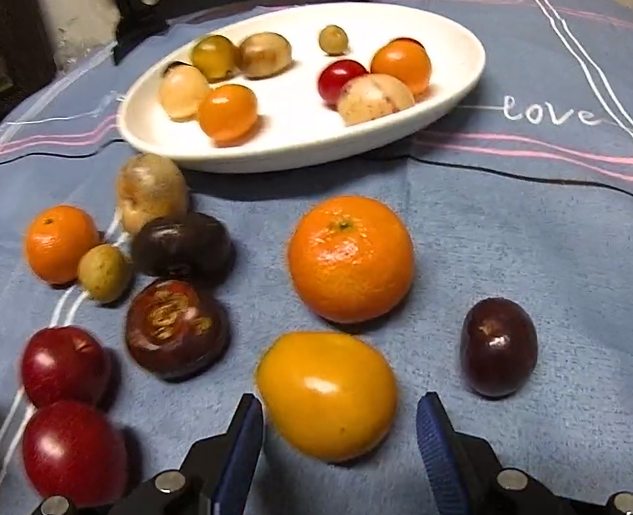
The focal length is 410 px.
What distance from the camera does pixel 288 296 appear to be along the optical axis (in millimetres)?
163

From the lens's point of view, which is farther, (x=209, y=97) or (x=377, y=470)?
(x=209, y=97)

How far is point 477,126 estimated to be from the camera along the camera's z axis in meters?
0.219

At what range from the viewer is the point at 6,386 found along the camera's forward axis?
157 mm

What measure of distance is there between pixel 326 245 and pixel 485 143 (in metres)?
0.130

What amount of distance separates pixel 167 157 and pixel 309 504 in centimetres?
16.8

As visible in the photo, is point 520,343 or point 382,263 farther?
point 382,263

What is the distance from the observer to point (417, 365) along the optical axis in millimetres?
134

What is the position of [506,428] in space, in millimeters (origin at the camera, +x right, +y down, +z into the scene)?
(61, 54, 112)

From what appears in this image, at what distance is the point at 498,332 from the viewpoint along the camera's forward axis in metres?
0.112

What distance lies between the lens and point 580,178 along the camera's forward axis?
0.176 metres

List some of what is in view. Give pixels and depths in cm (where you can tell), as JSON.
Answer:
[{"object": "yellow-orange fruit", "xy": [325, 393], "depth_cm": 10.1}, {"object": "white plate", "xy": [451, 88]}, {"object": "desk", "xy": [578, 279], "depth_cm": 14.2}]

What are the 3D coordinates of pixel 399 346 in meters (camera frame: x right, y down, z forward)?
(0.029, 0.032, 0.140)

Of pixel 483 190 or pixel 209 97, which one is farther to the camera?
pixel 209 97

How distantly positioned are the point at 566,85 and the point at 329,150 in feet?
0.655

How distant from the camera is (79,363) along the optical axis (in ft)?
0.421

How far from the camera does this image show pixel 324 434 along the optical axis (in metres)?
0.099

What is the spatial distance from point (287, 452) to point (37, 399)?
0.097 metres
